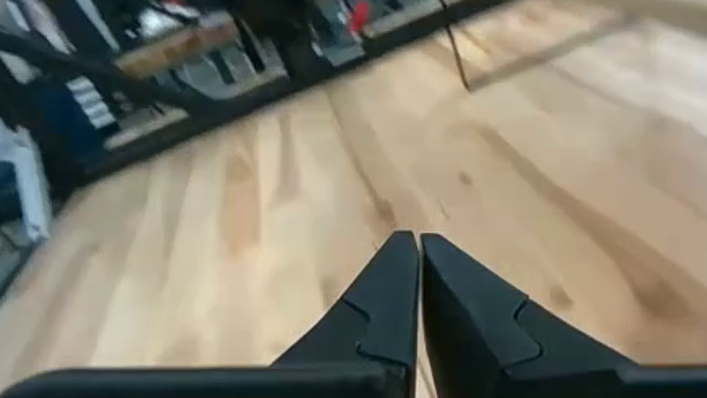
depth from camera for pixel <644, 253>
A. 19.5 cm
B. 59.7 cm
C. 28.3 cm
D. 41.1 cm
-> C.
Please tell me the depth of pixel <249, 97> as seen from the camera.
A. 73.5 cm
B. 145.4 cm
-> A.
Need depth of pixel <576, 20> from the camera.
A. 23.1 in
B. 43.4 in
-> A.
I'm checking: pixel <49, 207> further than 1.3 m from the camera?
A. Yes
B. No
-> B.
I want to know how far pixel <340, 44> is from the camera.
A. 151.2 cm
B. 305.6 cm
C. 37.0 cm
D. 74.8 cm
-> D.
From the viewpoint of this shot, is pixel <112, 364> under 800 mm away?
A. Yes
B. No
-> A.
